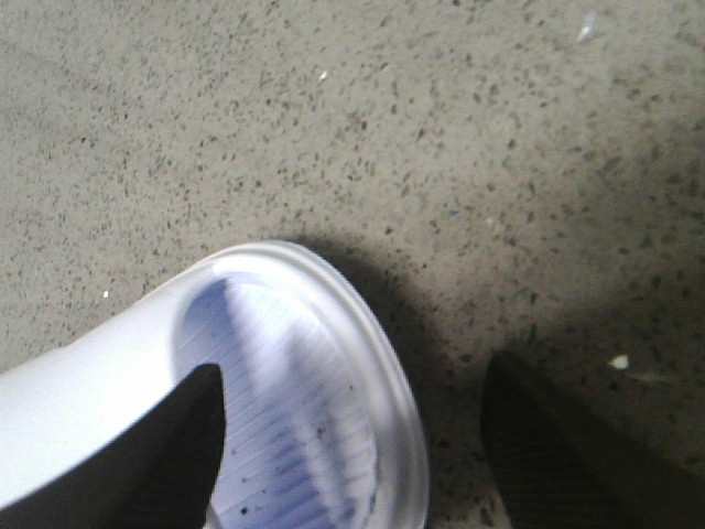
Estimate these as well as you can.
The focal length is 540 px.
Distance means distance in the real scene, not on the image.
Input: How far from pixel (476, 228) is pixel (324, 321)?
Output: Somewhere around 1.8 inches.
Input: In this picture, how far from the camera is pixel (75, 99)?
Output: The camera is 10.2 inches from pixel (75, 99).
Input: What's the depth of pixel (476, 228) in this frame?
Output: 5.5 inches, roughly.
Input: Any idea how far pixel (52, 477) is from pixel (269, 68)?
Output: Around 5.5 inches.
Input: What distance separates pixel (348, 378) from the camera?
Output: 5.0 inches, roughly.
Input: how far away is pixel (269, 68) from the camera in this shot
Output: Around 7.4 inches.
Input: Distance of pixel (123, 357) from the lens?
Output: Depth: 5.6 inches.
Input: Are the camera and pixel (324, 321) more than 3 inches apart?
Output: yep
